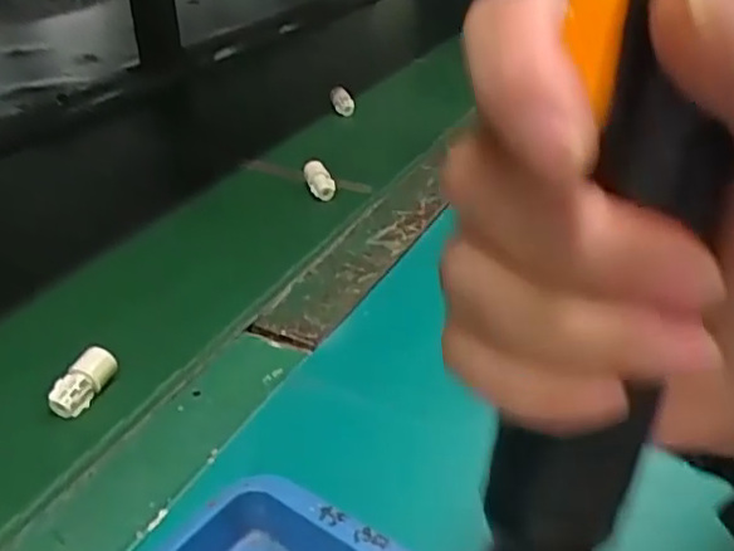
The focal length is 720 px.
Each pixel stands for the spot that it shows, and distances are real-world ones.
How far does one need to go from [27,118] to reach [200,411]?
1.706 feet

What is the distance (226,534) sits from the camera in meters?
0.314

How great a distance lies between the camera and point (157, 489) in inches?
13.59

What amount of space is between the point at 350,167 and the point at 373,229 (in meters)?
0.237

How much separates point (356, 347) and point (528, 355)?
0.300 meters

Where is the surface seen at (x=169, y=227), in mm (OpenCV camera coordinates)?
(-172, -42, 631)

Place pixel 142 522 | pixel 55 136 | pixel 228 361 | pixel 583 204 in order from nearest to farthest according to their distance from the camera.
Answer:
1. pixel 583 204
2. pixel 142 522
3. pixel 228 361
4. pixel 55 136

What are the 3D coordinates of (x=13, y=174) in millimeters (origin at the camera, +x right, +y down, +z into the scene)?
(-385, -110, 789)

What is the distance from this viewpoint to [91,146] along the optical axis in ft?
2.697

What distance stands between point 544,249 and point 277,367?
0.307 m

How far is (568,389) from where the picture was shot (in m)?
0.142

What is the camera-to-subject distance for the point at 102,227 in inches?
33.87

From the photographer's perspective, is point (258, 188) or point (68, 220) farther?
point (68, 220)

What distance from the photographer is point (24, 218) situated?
809mm

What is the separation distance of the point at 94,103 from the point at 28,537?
0.589 metres

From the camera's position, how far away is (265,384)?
410mm

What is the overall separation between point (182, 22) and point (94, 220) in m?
0.292

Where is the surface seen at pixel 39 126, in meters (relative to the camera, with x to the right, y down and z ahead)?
(-0.351, -0.160, 0.777)

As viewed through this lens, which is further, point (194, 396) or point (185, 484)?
point (194, 396)

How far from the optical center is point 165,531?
0.324 metres

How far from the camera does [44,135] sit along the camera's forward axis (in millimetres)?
787

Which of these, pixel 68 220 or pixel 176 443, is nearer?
pixel 176 443

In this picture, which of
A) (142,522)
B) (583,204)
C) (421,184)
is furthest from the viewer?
(421,184)
